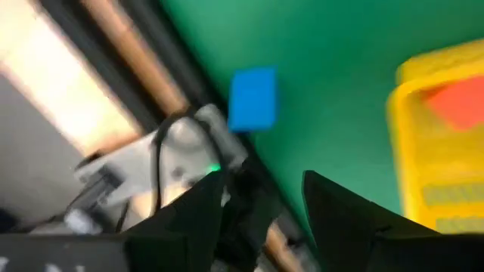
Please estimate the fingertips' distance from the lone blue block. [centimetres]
6
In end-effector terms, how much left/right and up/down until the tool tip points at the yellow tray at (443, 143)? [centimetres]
10 to the right; 1 up
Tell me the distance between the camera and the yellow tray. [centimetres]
14
